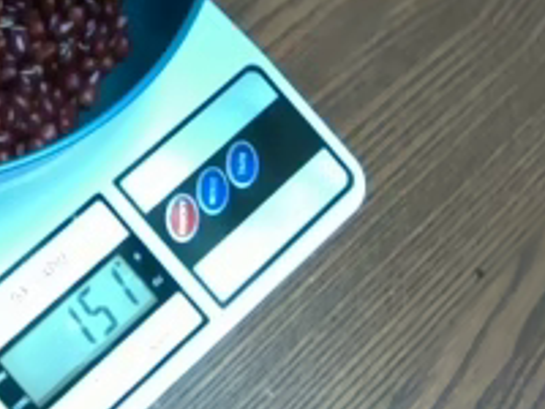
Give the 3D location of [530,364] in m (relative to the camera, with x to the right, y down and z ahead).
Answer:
(0.086, 0.055, 0.340)

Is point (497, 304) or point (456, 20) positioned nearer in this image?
point (497, 304)

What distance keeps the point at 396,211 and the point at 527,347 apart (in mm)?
65

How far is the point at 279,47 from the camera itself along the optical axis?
1.136 ft

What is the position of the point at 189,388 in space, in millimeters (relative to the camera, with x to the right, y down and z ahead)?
(-29, 62, 302)

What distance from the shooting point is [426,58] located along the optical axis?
14.25 inches

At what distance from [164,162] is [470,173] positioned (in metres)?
0.12

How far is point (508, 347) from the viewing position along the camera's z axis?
1.113 feet

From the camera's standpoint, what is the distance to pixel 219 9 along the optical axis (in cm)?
34.3

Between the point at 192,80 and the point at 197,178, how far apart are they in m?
0.04

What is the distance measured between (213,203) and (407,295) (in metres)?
0.08

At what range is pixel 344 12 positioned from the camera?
35.8cm

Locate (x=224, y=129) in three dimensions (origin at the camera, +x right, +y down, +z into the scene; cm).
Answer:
(-1.7, -2.6, 30.9)

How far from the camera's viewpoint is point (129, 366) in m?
0.28

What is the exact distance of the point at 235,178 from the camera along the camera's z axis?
1.007 feet

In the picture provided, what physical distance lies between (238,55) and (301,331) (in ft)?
0.32

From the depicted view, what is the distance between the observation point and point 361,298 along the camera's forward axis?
32.8 centimetres

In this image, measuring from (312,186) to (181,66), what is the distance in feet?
0.20

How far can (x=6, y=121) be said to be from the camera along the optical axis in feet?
0.82
